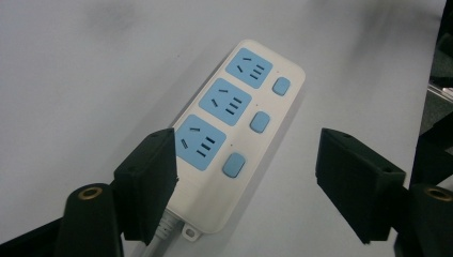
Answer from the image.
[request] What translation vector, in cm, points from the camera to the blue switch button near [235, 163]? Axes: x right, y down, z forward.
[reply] [0.7, 2.6, 17.3]
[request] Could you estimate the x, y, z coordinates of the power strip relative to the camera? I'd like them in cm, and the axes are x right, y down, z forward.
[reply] [0.0, -0.2, 18.4]
